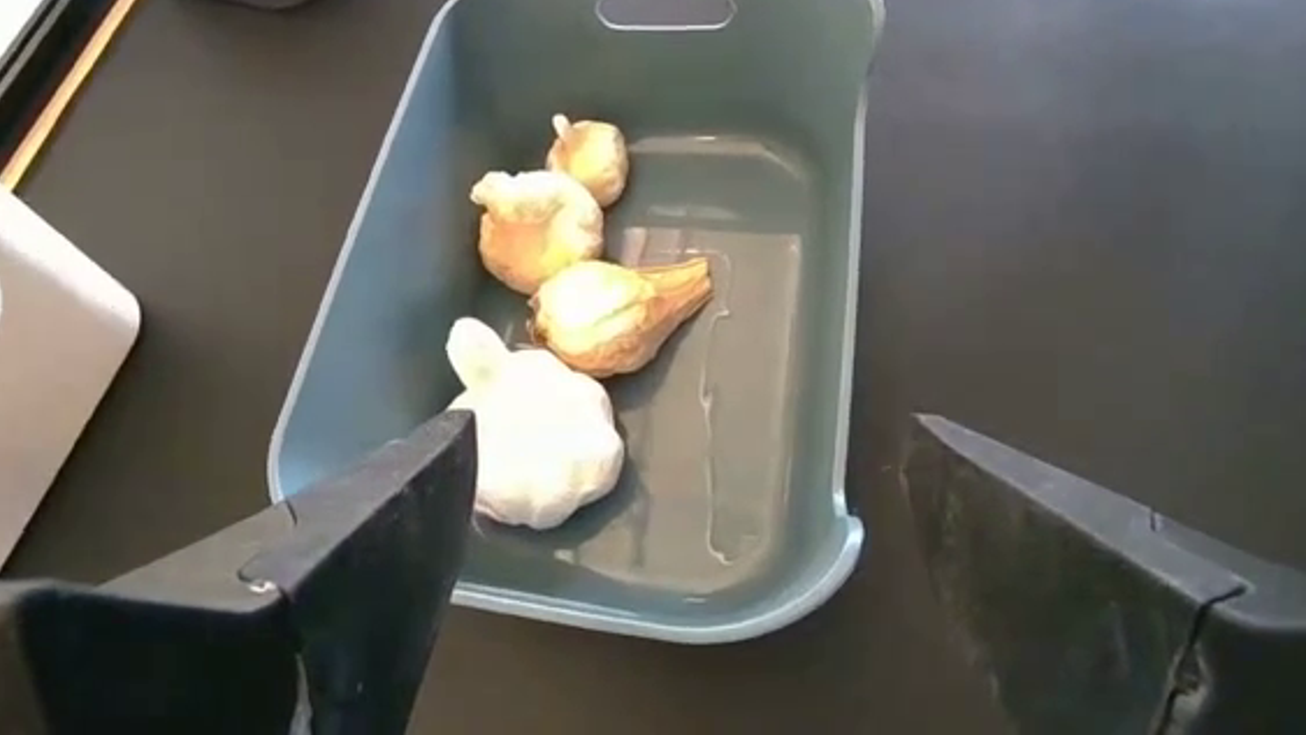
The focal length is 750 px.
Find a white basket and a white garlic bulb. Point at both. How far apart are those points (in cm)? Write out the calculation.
White basket: at (47, 307), depth ≈ 27.1 cm
White garlic bulb: at (590, 151), depth ≈ 28.4 cm
Difference across the image ≈ 20.6 cm
Depth difference = 28.4 − 27.1 = 1.3 cm
Straight-line distance = √(difference across the image² + depth difference²) = √(20.6² + 1.3²) = 20.6 cm
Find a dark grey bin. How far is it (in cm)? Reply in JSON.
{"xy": [713, 550], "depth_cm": 23.3}
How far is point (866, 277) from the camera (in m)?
0.270
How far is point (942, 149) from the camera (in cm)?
28.8
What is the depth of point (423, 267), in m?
0.243
